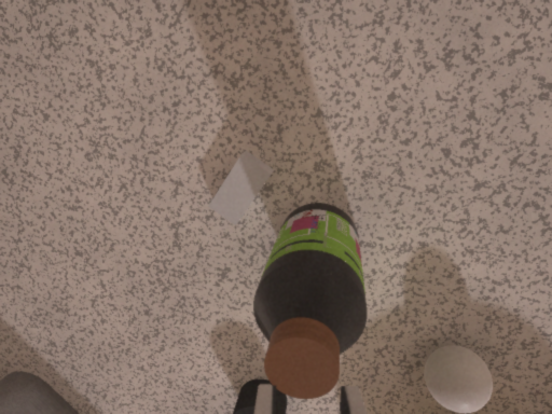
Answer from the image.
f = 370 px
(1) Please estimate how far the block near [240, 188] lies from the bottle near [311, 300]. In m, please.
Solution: 0.110
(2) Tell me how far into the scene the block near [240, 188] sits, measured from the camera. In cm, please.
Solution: 25.1
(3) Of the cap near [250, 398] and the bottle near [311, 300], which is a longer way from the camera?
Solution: cap
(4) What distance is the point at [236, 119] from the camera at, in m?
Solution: 0.249
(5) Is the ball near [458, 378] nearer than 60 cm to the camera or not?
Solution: Yes.
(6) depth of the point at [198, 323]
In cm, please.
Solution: 30.8
